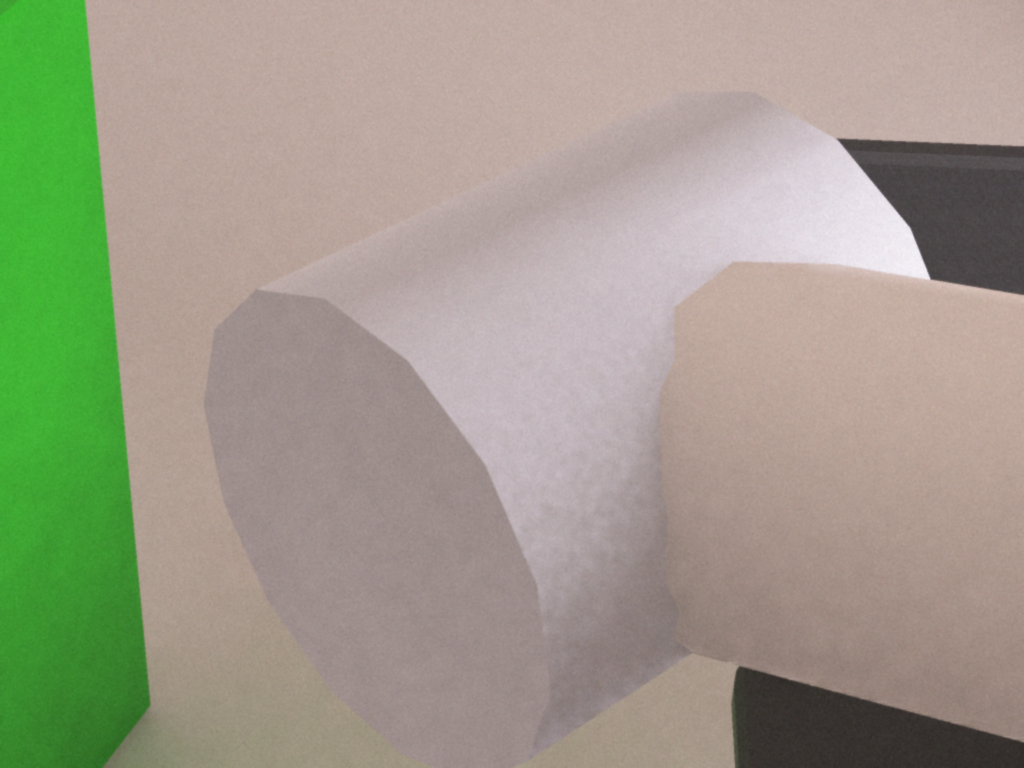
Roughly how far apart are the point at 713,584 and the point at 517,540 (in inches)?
1.64

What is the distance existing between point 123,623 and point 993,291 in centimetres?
163.6

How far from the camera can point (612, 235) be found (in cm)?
44.4

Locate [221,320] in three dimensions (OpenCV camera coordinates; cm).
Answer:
(-31.7, -6.9, 256.2)

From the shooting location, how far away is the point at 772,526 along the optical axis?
0.417 meters

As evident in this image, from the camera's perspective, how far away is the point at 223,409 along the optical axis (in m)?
0.475

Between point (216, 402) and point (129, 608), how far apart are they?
1.566 m

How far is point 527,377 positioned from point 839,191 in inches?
3.41

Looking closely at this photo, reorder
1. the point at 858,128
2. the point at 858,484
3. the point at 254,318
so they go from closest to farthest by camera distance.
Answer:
1. the point at 858,484
2. the point at 254,318
3. the point at 858,128

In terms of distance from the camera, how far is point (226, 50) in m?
3.009

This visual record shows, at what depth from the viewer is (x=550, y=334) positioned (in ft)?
1.396

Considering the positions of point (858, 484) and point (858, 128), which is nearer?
point (858, 484)

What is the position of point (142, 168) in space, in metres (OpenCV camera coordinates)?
(-0.439, -0.256, 2.790)

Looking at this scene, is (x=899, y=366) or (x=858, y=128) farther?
(x=858, y=128)

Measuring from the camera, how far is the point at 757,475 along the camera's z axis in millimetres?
418

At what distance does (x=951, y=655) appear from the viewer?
40.6 centimetres

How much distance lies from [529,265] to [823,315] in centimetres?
5.5

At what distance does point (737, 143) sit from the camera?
0.471 metres

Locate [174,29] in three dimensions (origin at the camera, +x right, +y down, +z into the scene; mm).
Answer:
(-438, -460, 3046)

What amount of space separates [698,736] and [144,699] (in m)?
0.496

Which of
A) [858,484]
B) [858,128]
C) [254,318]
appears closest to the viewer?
[858,484]

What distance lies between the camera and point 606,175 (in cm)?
46.0

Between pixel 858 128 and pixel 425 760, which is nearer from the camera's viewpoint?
pixel 425 760
